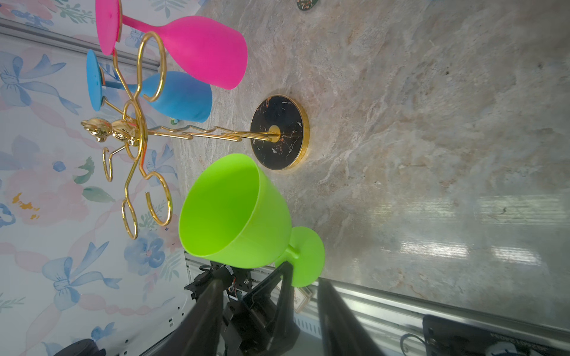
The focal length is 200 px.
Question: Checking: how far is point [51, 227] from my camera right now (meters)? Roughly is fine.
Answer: 0.57 meters

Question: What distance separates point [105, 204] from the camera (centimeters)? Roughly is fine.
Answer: 67 centimeters

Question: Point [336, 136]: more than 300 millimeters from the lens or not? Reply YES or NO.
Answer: YES

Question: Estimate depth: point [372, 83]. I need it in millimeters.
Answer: 330 millimeters

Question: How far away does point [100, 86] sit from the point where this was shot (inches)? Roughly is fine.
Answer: 10 inches

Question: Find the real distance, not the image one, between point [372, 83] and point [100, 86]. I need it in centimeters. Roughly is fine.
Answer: 40 centimeters

